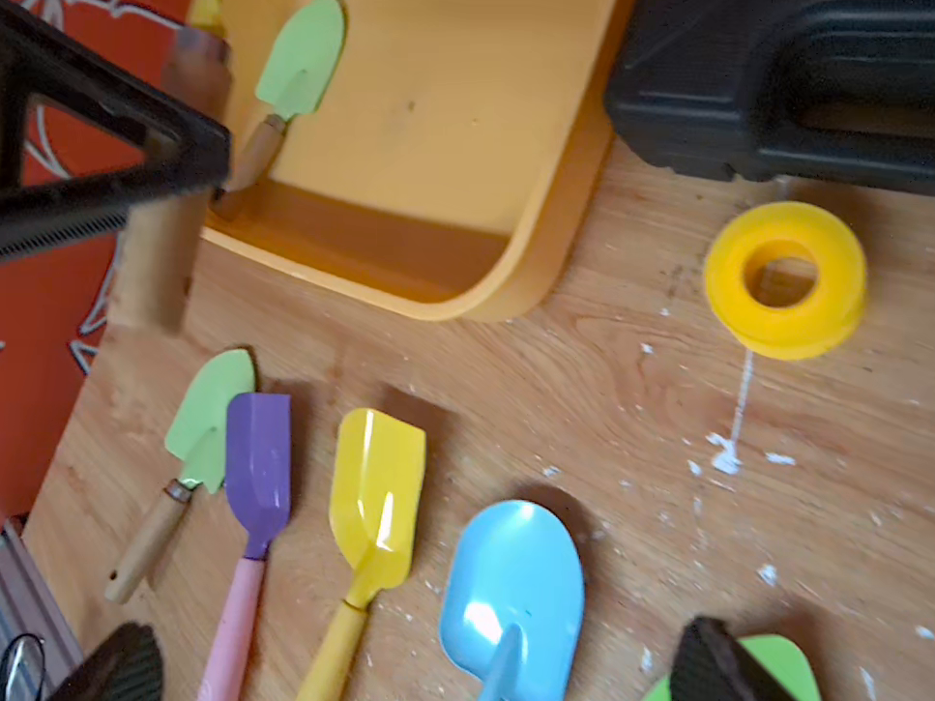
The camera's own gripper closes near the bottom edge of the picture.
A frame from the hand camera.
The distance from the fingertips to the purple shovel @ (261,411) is 37.1 cm.
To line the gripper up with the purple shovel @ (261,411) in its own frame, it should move 11.2 cm left and 18.4 cm down.
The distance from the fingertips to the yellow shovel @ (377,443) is 28.6 cm.
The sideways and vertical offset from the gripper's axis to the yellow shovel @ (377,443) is 2.7 cm left and 15.7 cm down.
